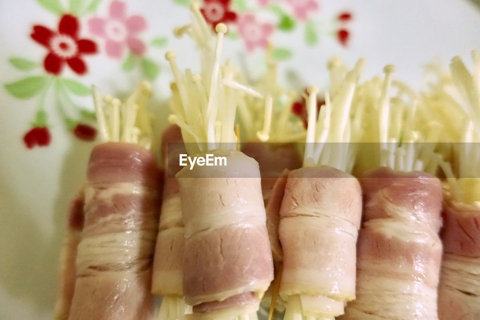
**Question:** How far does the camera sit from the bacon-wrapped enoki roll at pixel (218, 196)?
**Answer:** 13.0cm.

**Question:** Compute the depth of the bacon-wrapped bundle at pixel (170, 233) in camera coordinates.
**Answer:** 14.5cm.

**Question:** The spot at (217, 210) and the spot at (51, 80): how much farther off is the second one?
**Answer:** 4.8cm.

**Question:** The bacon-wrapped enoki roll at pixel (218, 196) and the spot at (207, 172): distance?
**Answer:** 0.8cm.

